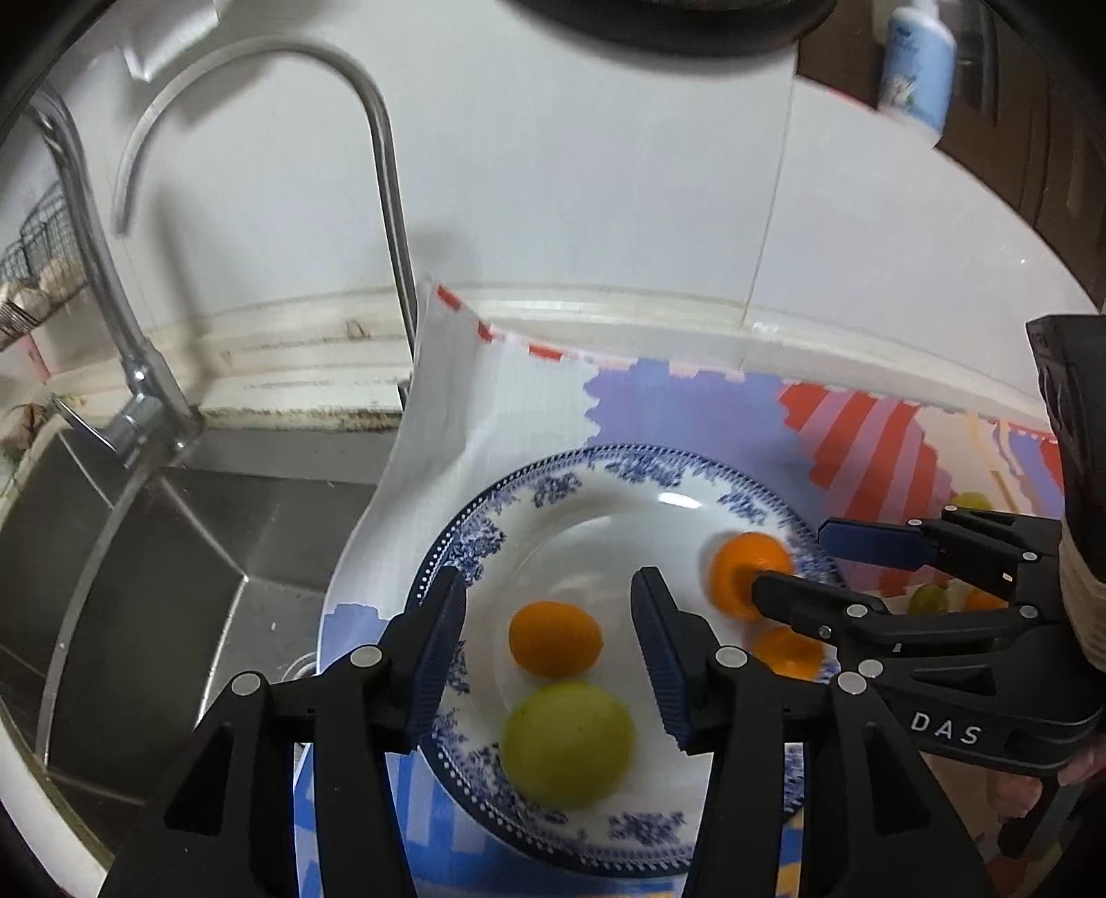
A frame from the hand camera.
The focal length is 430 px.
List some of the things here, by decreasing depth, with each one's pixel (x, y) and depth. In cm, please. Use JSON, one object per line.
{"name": "blue and white plate", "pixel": [576, 527], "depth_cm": 21.8}
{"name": "orange fruit", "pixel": [547, 639], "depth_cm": 15.4}
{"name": "green round fruit", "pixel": [569, 745], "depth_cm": 11.3}

